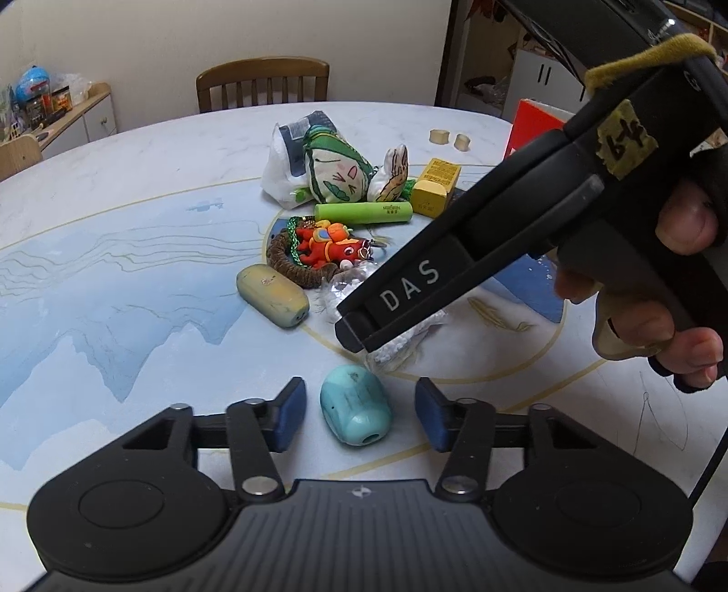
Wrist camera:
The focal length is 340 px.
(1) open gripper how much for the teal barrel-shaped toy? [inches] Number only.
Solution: 1.2
